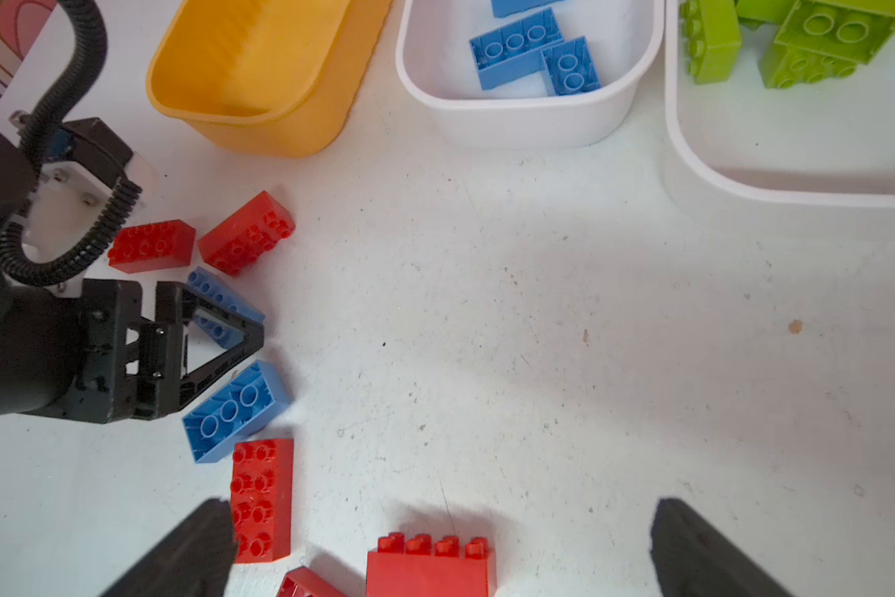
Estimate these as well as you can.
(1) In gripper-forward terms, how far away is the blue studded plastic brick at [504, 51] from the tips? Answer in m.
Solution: 0.310 meters along the approach axis.
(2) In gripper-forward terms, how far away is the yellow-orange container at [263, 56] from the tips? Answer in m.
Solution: 0.409 meters along the approach axis.
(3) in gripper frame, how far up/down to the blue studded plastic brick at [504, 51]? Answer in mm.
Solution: The up/down offset of the blue studded plastic brick at [504, 51] from the tool axis, in the gripper's own frame, is 69 millimeters up.
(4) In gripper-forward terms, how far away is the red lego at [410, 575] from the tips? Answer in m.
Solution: 0.076 meters along the approach axis.
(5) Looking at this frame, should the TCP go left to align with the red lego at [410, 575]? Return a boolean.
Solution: true
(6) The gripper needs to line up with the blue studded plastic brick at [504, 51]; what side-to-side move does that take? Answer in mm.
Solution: 55 millimeters to the right to line up with the blue studded plastic brick at [504, 51].
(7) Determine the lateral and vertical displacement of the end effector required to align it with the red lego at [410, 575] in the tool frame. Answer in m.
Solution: The alignment correction needed for the red lego at [410, 575] in the end effector's frame is 0.011 meters to the left and 0.146 meters down.
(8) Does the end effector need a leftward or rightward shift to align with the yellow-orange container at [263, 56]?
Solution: Should be left.
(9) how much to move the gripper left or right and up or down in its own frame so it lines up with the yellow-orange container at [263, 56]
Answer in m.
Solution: The sideways and vertical offset from the gripper's axis to the yellow-orange container at [263, 56] is 0.161 meters to the left and 0.060 meters up.
